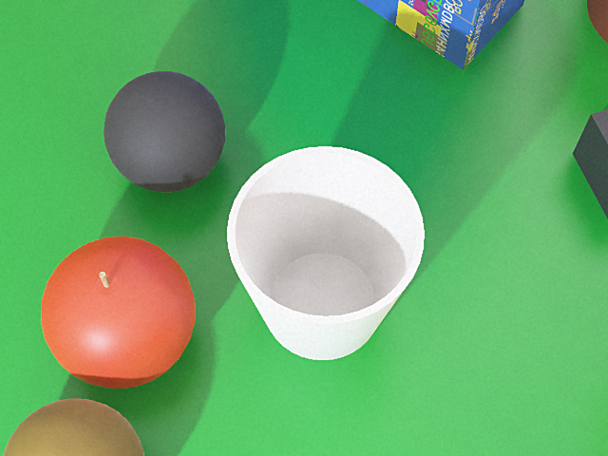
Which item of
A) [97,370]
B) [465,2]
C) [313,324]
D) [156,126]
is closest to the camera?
[313,324]

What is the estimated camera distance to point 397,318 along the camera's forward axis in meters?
0.462

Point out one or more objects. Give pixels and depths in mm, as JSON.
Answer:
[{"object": "ball", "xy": [164, 131], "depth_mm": 445}]

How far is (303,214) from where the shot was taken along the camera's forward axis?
44.5 centimetres

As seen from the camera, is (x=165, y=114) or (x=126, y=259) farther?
(x=165, y=114)

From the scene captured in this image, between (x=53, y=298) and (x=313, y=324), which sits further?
(x=53, y=298)

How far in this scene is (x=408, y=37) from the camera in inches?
20.96

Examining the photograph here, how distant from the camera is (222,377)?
17.70 inches

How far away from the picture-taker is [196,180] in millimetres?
466

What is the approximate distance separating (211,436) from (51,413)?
77 millimetres

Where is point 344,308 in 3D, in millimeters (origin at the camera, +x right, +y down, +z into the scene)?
(18, 37, 460)

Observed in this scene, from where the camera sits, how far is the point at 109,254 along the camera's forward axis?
41.3 centimetres

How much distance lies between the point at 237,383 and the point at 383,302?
0.098 m

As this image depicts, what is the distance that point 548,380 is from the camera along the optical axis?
44.9 cm

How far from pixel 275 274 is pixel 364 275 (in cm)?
4.2

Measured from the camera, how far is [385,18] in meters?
0.537

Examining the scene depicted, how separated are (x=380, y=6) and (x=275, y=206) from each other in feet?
0.518

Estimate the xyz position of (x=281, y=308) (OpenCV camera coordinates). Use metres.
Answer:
(-0.008, 0.030, 0.382)
